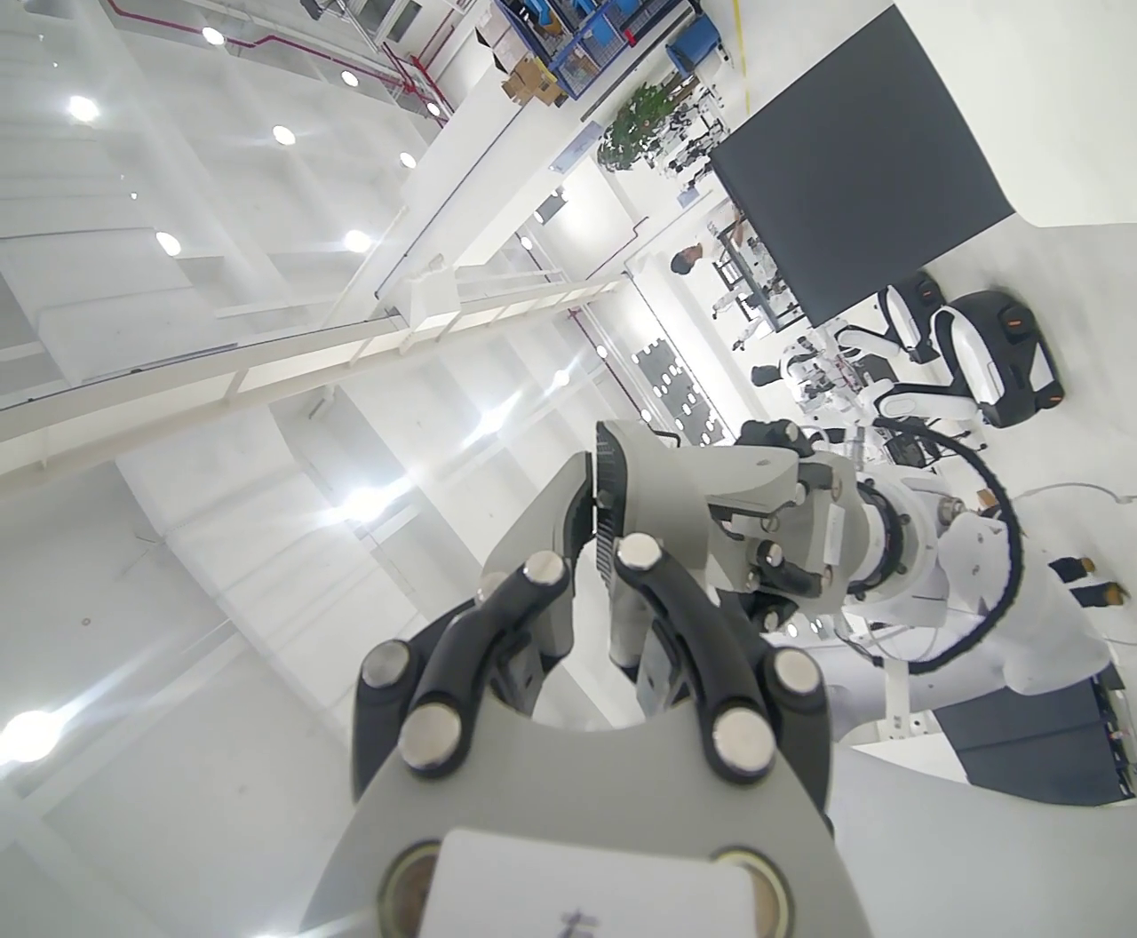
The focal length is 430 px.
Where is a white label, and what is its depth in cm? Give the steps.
Position in the image: (835, 528)
Opposite edges: (831, 566), (837, 504)
Apparent size = √((837 − 831)² + (566 − 504)²) = 62 px
True size ≈ 2.9 cm
Distance from the camera = focal length × true size ÷ apparent size = 430 × 2.9 ÷ 62 = 20.1 cm
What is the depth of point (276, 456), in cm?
315.7
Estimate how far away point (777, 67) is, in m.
3.410
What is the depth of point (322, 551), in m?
3.180
